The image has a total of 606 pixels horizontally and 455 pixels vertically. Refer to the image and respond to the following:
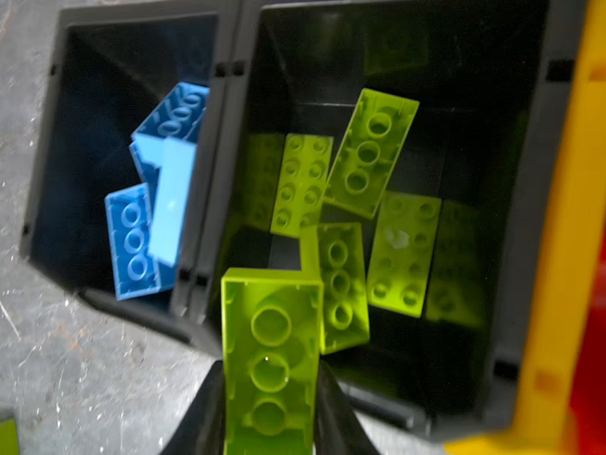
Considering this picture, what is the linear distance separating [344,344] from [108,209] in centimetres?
16.6

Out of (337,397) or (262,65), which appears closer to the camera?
(337,397)

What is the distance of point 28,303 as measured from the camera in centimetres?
22.7

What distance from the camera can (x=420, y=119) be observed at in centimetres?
16.9

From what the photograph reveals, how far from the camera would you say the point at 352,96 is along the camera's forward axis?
166 millimetres

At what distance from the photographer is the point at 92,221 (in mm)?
163

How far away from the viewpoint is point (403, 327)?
165 mm

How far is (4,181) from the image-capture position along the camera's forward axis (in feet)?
0.80

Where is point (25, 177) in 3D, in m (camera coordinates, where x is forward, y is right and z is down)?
(0.237, -0.300, -0.051)

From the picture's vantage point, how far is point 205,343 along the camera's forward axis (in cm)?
12.5

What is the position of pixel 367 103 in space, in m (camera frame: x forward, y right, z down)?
(0.153, 0.036, -0.067)

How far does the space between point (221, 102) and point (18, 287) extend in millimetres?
310

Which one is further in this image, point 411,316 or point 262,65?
point 411,316

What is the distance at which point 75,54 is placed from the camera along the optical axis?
0.14m

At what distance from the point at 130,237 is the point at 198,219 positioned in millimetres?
77

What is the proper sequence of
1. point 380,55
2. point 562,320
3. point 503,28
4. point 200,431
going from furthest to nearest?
1. point 380,55
2. point 503,28
3. point 562,320
4. point 200,431

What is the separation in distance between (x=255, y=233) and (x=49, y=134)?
0.13 meters
